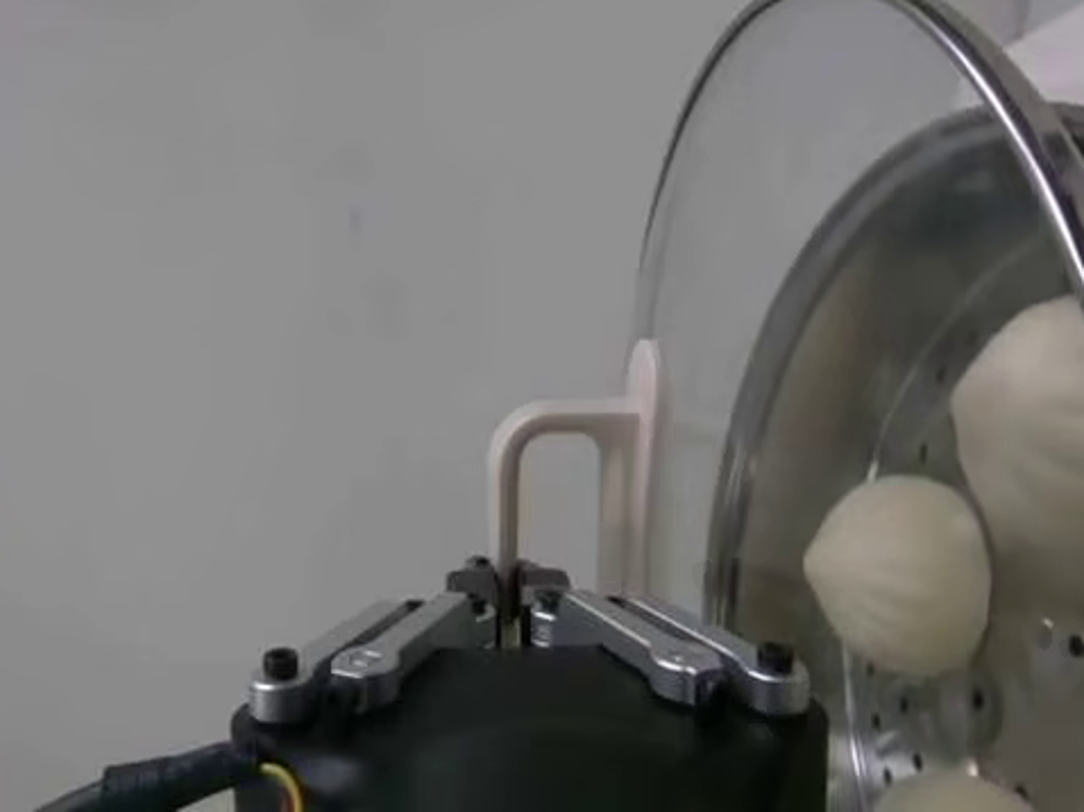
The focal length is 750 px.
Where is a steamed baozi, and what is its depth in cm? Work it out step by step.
Pixel: (899, 572)
Edge pixels: (870, 484), (933, 672)
Span in the image = sqrt((933 - 870)^2 + (672 - 484)^2) = 198 px
Actual span: about 7.4 cm
Depth = focal length * actual span / span in the image = 750 * 7.4 / 198 = 28.0 cm
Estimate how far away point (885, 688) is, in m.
0.320
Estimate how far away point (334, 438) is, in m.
0.553
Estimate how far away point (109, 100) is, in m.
0.537
